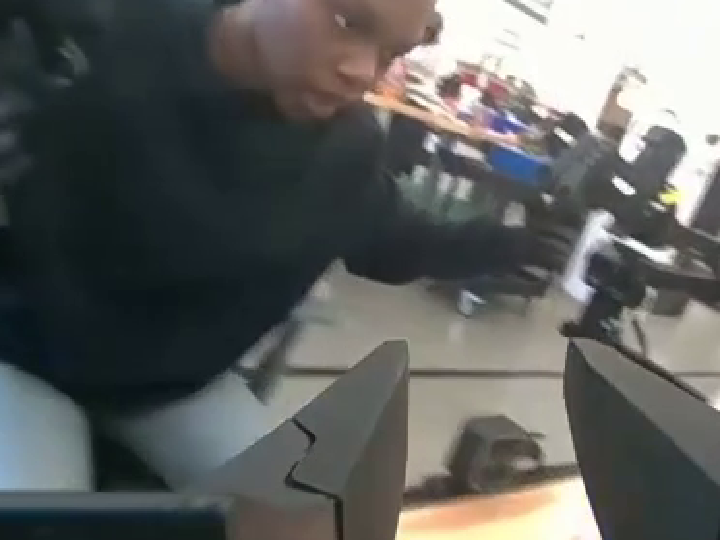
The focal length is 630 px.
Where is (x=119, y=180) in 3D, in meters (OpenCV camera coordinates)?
(-0.193, -0.073, 0.531)

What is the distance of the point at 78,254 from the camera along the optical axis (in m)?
0.545

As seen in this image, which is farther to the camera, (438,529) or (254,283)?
(254,283)

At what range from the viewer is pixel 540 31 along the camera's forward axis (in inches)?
144.46

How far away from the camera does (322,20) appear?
50.7 cm

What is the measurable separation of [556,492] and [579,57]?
12.293 feet

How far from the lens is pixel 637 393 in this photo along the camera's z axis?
0.079 m

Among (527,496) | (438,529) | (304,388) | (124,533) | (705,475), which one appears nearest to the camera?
(124,533)

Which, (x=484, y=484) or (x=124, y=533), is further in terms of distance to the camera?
(x=484, y=484)

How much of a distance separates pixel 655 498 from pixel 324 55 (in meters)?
0.497

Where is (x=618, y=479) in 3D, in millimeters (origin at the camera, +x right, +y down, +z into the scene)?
(34, 28, 81)

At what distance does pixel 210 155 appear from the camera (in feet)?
1.816

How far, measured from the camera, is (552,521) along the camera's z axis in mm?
455

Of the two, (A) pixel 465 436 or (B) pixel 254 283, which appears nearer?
(A) pixel 465 436

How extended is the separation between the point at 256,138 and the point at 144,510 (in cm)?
54.5

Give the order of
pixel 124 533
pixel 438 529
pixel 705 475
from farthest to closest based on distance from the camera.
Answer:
1. pixel 438 529
2. pixel 705 475
3. pixel 124 533

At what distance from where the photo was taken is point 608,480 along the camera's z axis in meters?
0.084

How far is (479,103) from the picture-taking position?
149.10 inches

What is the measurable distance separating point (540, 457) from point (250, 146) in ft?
1.195

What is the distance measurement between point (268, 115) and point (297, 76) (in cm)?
4.8

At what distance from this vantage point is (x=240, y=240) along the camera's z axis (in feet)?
1.916

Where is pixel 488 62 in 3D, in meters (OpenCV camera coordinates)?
(0.786, -1.260, 3.726)

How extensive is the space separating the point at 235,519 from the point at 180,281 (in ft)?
1.857
